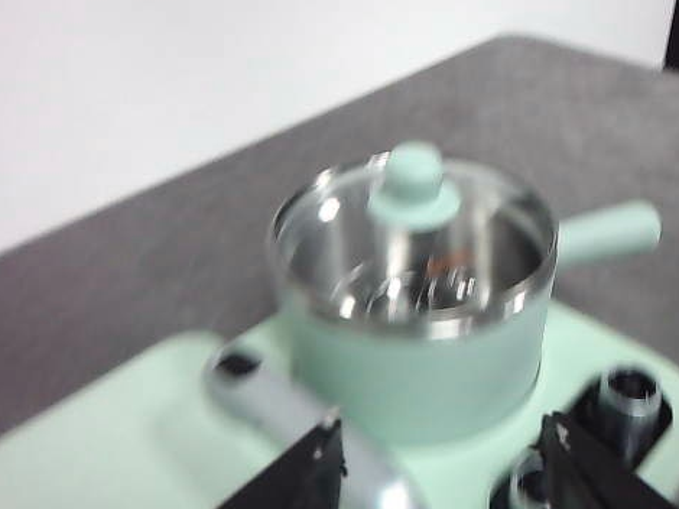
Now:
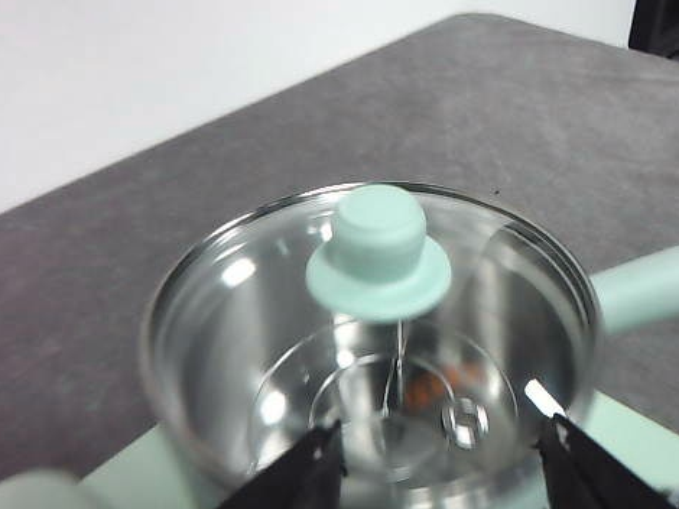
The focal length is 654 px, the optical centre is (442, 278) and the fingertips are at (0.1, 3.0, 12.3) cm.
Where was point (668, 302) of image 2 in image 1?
[617, 242]
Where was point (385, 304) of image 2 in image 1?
[417, 217]
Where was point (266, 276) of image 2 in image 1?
[343, 215]
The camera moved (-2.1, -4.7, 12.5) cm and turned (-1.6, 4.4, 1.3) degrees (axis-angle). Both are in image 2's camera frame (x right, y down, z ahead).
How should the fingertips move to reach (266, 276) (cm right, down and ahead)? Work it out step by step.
Match in image 1: (343, 215)
Lens distortion: small
Corrected for the turn = (343, 215) rotated by (1.6, -4.4, -1.3) degrees = (289, 198)
Disparity in y = 198 - 276 = -78 px
Pixels from centre = 198 - 278 = -80 px
Depth = (focal length * move down - pixels from centre * move ahead) / disparity = (654 * (-4.7) - (-80) * 12.5) / (-78) = (-3073.8 - (-1000)) / (-78) = -2073.8 / (-78) = 26.6 cm
Right of the camera = (x - centre x) * depth / focal length = (266 - 442) * 26.6 / 654 = -7.2 cm
Down from the camera = (y - centre y) * depth / focal length = (276 - 278) * 26.6 / 654 = -0.1 cm
Offset = (right, down, depth) - fingertips = (-7.2, -0.1, 26.6) - (0.1, 3.0, 12.3) = (-7.3, -3.1, 14.3) cm
Is that point where the fingertips would close? no
